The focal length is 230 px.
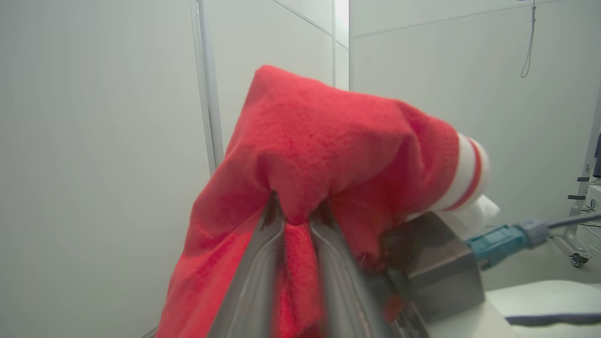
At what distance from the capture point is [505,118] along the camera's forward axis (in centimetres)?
101.6

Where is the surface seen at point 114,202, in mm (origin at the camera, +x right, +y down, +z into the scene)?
(-464, 99, 563)

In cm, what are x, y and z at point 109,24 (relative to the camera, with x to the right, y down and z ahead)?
(-44.3, -32.2, 51.1)

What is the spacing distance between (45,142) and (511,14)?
5.180 ft

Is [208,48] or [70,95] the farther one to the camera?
[208,48]

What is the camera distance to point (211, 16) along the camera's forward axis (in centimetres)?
73.5

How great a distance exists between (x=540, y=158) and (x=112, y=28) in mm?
1633

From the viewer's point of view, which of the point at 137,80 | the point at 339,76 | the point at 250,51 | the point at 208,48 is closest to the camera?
the point at 137,80

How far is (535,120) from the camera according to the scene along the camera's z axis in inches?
38.27

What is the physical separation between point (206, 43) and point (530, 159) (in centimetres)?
144.3

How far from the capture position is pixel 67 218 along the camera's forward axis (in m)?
0.481

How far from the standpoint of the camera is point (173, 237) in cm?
71.1

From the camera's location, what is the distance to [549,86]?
872mm

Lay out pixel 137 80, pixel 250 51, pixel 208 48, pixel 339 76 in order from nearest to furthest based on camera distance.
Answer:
pixel 137 80 < pixel 208 48 < pixel 250 51 < pixel 339 76

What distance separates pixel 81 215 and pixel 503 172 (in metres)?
1.585

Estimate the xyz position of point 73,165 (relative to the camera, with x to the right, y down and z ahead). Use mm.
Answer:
(-495, 6, 484)

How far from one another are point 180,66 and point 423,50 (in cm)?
105.2

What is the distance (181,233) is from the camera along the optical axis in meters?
0.731

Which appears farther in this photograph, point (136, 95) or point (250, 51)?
point (250, 51)

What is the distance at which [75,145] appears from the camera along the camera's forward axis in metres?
0.484

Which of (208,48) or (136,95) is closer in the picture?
(136,95)

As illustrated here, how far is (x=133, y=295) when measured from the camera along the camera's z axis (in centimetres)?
61.7

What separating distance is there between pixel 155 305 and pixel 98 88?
62.6 cm
